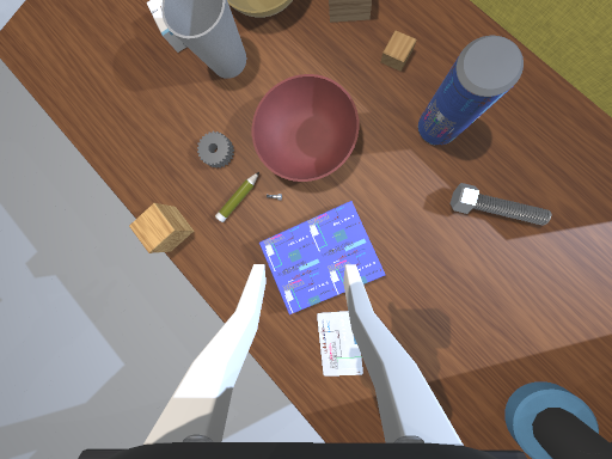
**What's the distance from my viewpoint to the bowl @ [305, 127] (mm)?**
It's 383 mm away.

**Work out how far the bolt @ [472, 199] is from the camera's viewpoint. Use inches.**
I'd estimate 12.7 in.

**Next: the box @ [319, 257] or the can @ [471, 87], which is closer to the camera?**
The nearer one is the can.

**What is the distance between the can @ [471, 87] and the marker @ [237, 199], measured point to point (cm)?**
Straight line: 29.4 cm.

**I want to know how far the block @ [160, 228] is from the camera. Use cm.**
Estimated at 36.1 cm.

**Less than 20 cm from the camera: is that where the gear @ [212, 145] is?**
No

